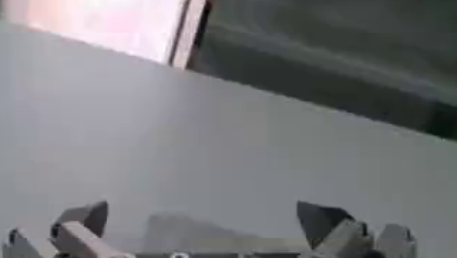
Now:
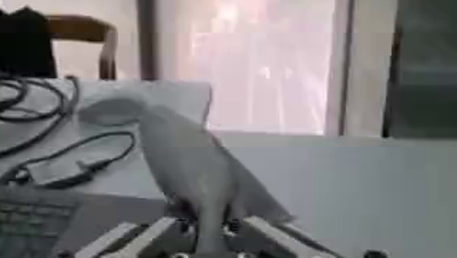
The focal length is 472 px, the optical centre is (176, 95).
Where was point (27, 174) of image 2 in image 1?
out of view
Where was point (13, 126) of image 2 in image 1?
out of view
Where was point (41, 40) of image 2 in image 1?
out of view
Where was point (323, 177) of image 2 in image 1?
[46, 67]
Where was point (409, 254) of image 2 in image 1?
[70, 133]
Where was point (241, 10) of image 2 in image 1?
out of view
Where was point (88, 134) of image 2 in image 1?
out of view
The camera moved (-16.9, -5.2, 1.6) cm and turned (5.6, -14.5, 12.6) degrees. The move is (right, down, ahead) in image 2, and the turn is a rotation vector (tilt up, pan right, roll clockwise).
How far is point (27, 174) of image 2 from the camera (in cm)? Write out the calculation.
In image 1: out of view, so can't triangulate
Depth ≈ 51.9 cm
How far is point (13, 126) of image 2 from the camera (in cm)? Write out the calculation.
In image 1: out of view, so can't triangulate
Depth ≈ 66.7 cm
